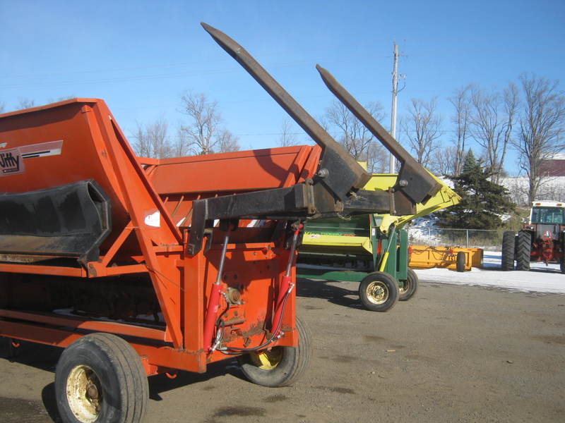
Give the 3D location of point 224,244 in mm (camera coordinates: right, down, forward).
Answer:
(-461, 263, 4250)

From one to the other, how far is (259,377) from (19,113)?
330cm

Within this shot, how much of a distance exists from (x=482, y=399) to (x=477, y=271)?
13.4 meters

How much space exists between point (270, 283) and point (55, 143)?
2.27 metres

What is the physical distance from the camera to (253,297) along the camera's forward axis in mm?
4938

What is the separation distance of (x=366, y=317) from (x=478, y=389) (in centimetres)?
409

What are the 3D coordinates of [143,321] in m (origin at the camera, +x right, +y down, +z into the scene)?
(-1.48, 1.17, 5.64)

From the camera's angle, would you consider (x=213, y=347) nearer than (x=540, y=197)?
Yes

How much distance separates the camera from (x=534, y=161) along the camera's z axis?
149 ft

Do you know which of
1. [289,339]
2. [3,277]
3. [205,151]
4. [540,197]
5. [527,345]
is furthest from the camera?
[540,197]

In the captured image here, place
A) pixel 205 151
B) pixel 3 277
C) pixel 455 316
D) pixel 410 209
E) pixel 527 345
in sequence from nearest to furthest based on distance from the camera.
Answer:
pixel 410 209
pixel 3 277
pixel 527 345
pixel 455 316
pixel 205 151

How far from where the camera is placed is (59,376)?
416 cm

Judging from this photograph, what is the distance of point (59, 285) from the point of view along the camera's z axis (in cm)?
618

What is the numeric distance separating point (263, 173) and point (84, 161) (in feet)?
5.21

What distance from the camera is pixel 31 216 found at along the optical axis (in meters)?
4.68

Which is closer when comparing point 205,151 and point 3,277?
point 3,277

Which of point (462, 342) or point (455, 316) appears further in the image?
point (455, 316)

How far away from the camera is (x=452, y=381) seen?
5.66m

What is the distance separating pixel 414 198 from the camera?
3.89 metres

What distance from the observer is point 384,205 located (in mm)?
3871

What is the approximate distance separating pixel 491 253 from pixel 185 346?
74.9 feet

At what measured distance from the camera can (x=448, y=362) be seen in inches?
254

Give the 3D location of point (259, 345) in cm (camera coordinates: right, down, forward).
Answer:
(-22, 125, 497)
